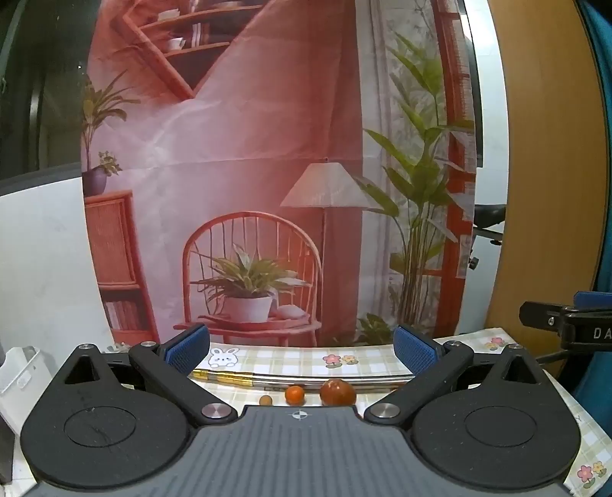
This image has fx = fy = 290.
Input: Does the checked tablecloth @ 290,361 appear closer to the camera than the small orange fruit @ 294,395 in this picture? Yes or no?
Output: No
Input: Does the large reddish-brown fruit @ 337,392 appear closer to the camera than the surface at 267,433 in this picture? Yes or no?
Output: No
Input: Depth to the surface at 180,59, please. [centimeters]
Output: Approximately 59.3 centimeters
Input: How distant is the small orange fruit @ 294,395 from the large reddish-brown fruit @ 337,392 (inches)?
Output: Approximately 3.2 inches
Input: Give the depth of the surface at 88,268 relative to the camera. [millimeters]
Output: Approximately 1000 millimeters
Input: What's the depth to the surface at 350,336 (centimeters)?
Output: Approximately 87.4 centimeters
